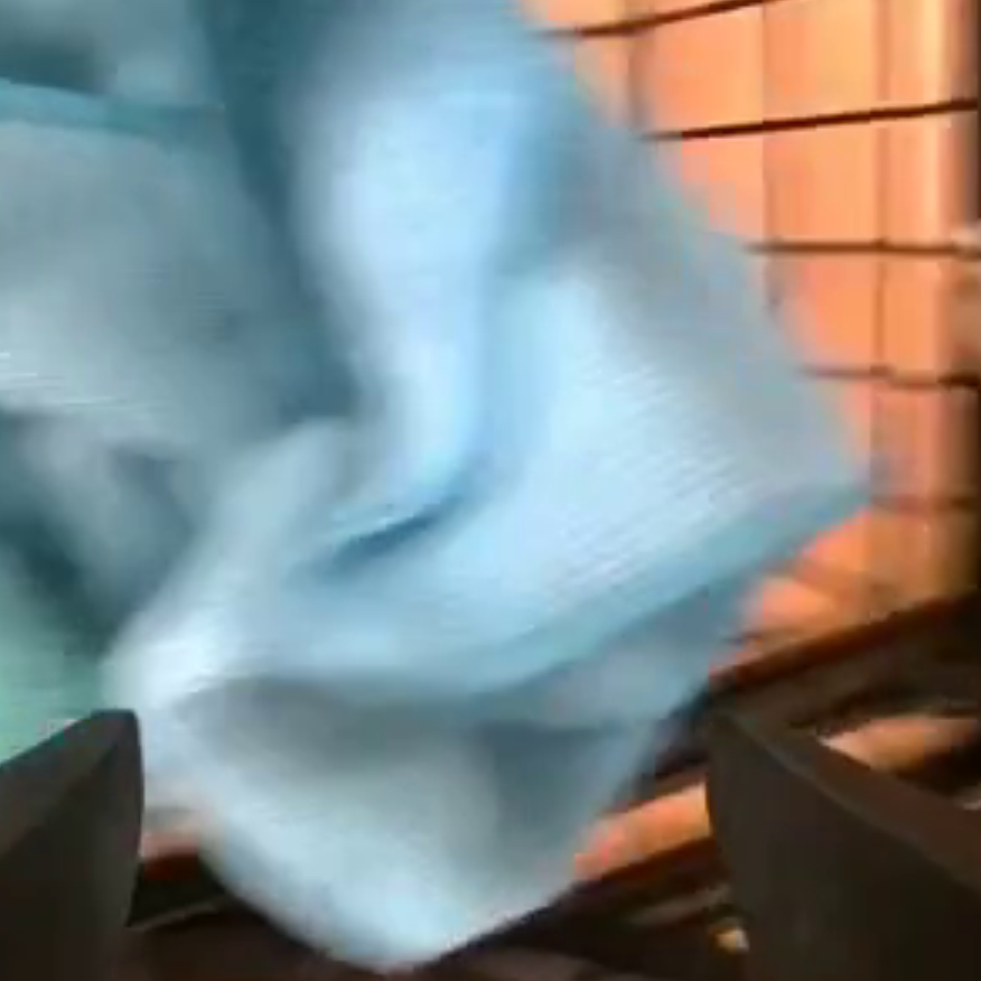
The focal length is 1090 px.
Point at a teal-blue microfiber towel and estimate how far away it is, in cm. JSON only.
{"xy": [223, 250], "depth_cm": 16.1}
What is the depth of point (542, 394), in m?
0.148
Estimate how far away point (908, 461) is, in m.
0.309
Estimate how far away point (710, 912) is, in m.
0.260
